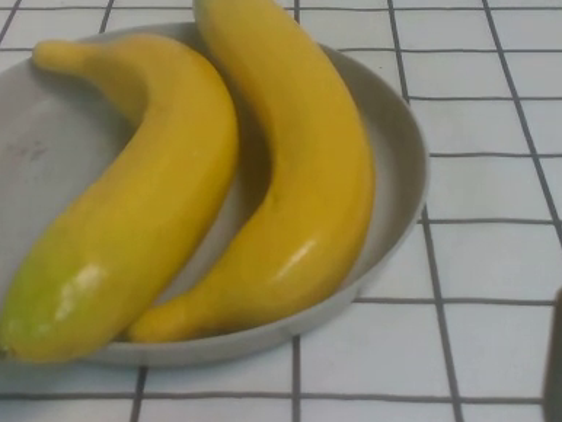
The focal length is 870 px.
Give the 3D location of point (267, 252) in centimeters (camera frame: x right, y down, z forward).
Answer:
(-0.4, 1.3, 27.3)

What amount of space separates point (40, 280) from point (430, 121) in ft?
0.637

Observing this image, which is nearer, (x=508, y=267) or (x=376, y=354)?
(x=376, y=354)

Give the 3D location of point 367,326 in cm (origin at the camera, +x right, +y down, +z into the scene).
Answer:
(2.9, 3.8, 29.1)

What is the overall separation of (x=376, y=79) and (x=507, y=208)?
0.077m

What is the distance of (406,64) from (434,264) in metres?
0.128

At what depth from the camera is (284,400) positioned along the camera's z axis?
0.884ft

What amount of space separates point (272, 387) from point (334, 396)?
0.019 m

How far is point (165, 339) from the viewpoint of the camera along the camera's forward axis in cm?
27.1

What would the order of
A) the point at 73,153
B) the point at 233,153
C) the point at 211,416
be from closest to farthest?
1. the point at 211,416
2. the point at 233,153
3. the point at 73,153

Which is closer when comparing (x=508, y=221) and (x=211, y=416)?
(x=211, y=416)

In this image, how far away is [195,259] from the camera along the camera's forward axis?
307 mm

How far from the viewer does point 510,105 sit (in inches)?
15.19

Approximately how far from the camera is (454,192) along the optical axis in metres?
0.342

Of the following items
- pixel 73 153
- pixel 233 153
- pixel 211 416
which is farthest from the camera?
pixel 73 153

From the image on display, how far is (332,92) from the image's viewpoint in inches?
12.58

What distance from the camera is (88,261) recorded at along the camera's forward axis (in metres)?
0.249

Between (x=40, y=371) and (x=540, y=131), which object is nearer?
(x=40, y=371)

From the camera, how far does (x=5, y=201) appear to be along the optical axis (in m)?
0.329

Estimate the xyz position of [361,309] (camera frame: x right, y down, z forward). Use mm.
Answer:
(27, 33, 297)

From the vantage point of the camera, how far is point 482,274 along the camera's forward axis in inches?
12.24

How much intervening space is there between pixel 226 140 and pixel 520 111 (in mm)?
148

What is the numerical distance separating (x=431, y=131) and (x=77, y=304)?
0.606 ft
